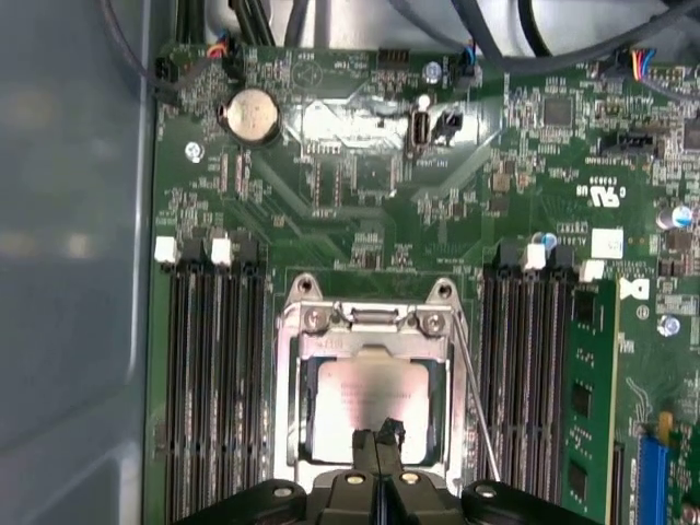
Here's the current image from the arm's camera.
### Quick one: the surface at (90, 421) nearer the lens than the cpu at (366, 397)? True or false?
True.

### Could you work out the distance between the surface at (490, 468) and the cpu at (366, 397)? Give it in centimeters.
6.0 cm.

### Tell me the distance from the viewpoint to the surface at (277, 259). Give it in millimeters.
177 mm.

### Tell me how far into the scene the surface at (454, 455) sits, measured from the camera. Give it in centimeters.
17.5 cm.

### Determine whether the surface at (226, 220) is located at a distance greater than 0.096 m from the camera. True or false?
True.

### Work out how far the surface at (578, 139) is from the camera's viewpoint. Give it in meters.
0.178 m.

